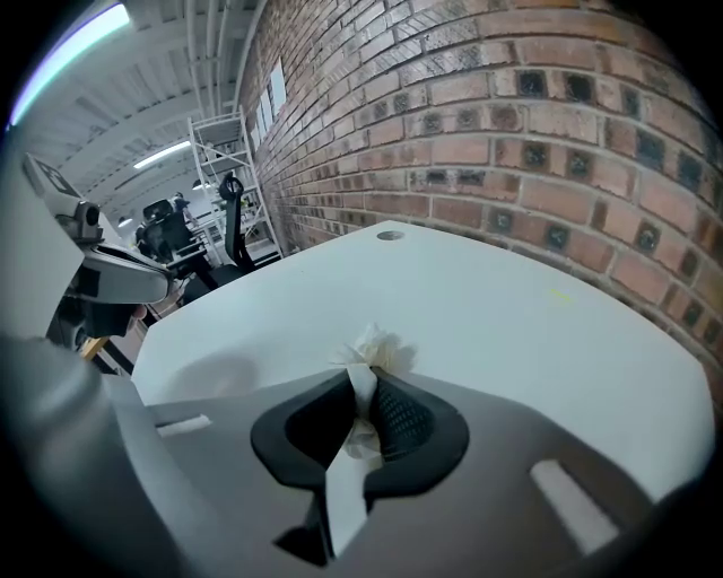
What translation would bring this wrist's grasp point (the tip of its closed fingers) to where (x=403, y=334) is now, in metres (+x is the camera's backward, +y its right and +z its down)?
(-0.038, 0.043, -0.009)

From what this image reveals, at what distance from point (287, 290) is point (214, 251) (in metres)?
3.174

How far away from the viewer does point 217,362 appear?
0.132 metres

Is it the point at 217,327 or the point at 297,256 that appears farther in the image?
the point at 297,256

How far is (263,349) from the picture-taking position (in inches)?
5.68

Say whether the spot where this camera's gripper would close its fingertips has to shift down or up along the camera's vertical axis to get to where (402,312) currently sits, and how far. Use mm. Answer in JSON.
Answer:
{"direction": "up", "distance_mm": 26}

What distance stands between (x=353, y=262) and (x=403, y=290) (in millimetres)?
105

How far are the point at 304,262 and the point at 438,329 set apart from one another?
0.784 feet

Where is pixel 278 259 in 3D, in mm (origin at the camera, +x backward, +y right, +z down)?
(-2152, -1154, -353)

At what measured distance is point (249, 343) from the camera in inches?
5.94

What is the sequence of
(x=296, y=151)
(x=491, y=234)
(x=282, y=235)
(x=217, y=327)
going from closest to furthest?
(x=217, y=327) → (x=491, y=234) → (x=296, y=151) → (x=282, y=235)

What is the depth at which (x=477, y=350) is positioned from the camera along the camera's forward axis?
11.9cm

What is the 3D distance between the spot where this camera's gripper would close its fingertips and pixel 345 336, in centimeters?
4.5

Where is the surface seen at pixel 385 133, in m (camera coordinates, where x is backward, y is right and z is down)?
(-0.333, 0.054, -0.371)

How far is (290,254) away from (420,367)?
6.023ft

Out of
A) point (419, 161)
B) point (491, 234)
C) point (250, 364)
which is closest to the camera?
point (250, 364)

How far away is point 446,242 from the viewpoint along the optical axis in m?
0.296

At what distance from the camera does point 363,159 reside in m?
0.430

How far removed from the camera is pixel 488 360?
110 millimetres

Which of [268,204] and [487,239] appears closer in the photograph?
[487,239]

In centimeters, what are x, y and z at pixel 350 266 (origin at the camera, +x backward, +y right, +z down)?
(-25.6, -1.9, -2.8)

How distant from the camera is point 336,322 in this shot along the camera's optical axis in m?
0.166

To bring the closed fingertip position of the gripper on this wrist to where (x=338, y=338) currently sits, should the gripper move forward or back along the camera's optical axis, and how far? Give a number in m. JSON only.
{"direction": "forward", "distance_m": 0.043}

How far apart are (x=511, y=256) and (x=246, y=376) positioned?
1.275 ft

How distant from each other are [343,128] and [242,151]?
6.207 ft

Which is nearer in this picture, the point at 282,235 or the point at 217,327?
the point at 217,327

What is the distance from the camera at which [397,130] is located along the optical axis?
308mm
